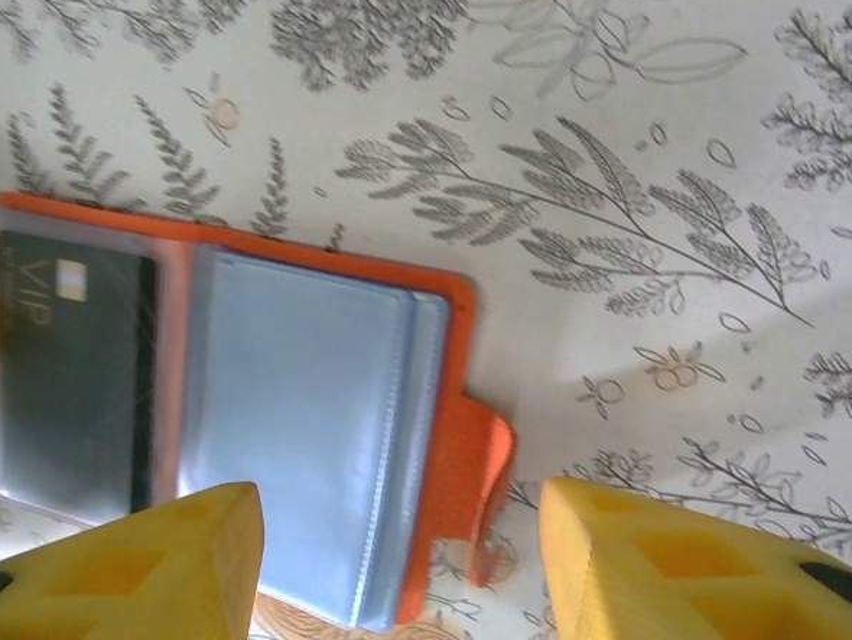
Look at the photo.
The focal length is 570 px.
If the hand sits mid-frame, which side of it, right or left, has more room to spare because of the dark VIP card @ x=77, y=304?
right
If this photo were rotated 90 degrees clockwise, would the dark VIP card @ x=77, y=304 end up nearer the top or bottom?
top
